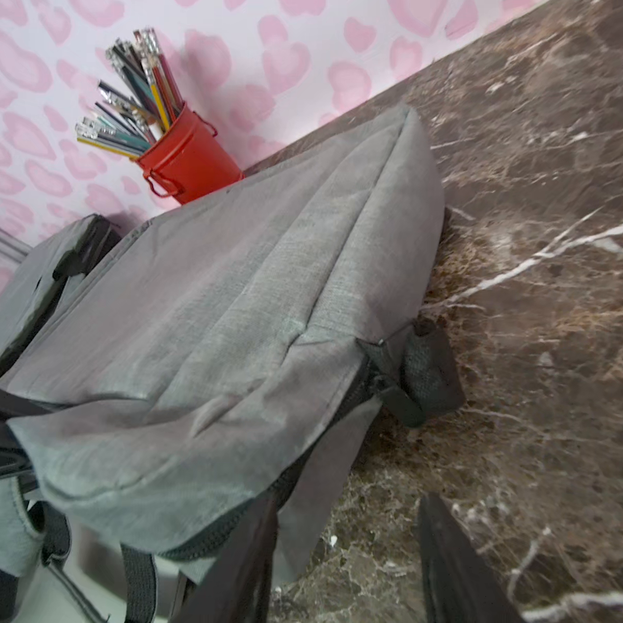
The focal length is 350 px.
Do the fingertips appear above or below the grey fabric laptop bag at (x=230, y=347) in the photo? In the photo, the fingertips are below the grey fabric laptop bag at (x=230, y=347).
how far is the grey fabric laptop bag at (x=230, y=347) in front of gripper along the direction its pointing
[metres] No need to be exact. About 0.06 m.
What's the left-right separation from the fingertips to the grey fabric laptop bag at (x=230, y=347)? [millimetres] Looks like 47 mm left.
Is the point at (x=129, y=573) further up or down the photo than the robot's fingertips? In the photo, the point at (x=129, y=573) appears further down.
